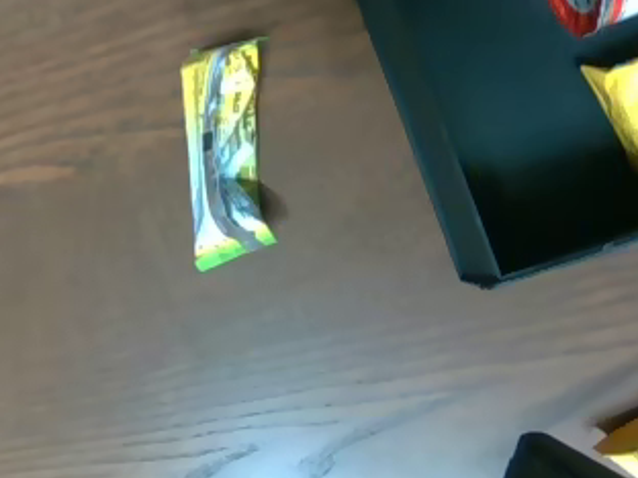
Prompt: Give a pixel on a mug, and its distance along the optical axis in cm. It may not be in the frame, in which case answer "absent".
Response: absent

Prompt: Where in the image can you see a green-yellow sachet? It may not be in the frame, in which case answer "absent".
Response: (230, 158)

